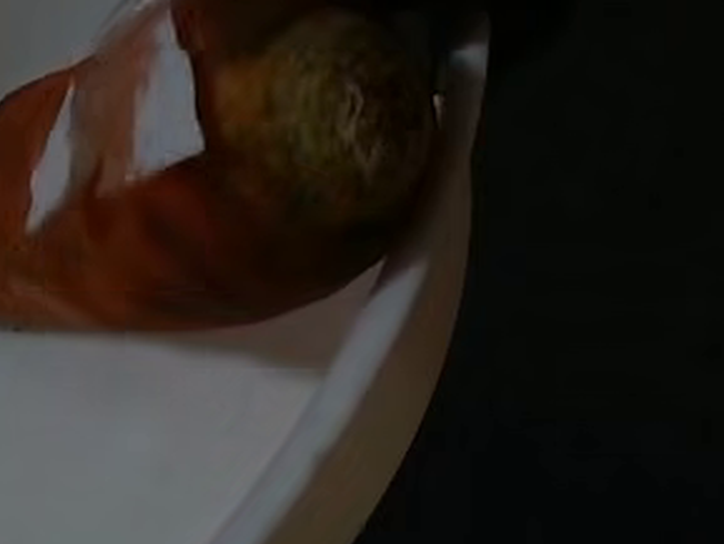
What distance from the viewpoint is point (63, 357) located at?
0.181 meters

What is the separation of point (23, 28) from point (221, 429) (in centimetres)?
10.1

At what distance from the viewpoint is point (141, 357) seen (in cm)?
17.3

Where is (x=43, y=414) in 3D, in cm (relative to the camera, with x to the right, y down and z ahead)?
(-5.4, 2.4, 17.8)

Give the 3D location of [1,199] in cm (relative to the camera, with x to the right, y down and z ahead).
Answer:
(-5.4, -1.1, 15.3)

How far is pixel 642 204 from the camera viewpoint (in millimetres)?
556

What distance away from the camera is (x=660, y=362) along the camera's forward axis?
0.528m

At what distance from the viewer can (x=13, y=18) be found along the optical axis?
207 millimetres

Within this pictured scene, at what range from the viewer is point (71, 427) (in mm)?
174

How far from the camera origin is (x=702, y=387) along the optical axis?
52.0 cm

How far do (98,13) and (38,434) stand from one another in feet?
0.273

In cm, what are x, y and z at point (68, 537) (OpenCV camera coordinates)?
(-4.6, 4.1, 16.4)

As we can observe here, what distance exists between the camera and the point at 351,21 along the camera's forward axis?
3.72 inches

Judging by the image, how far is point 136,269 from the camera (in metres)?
0.131
